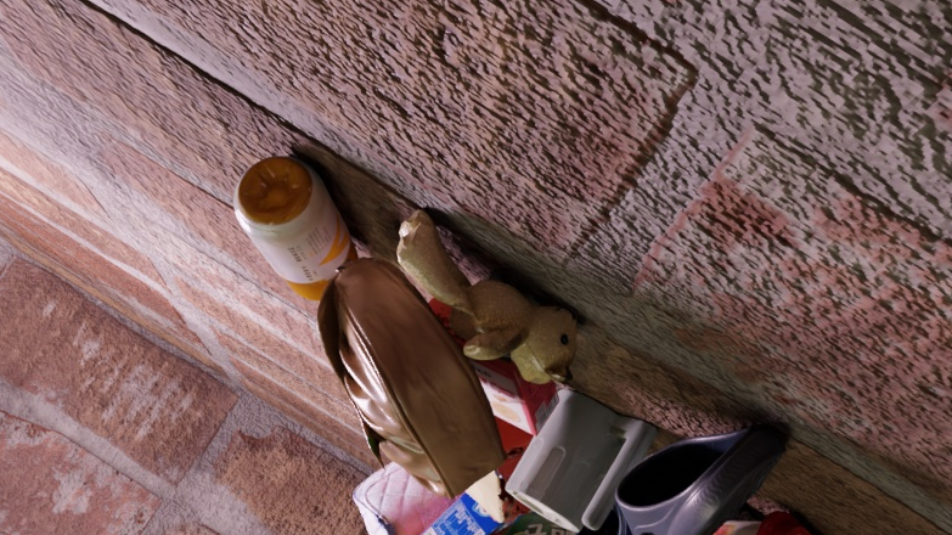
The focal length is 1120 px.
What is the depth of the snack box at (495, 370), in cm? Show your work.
Edges: (428, 302), (556, 393)
Physical size ~ 13.4 cm
Size in the image = sqrt((556 - 428)**2 + (393 - 302)**2) = 157 px
Depth = focal length * physical size / size in the image = 1120 * 13.4 / 157 = 95.6 cm
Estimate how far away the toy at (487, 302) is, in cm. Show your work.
Edges: (396, 249), (569, 368)
Physical size ~ 14.6 cm
Size in the image = sqrt((569 - 396)**2 + (368 - 249)**2) = 210 px
Depth = focal length * physical size / size in the image = 1120 * 14.6 / 210 = 77.9 cm
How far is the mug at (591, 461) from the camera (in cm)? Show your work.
Edges: (610, 409), (546, 520)
Physical size ~ 11.3 cm
Size in the image = sqrt((610 - 546)**2 + (520 - 409)**2) = 128 px
Depth = focal length * physical size / size in the image = 1120 * 11.3 / 128 = 98.9 cm
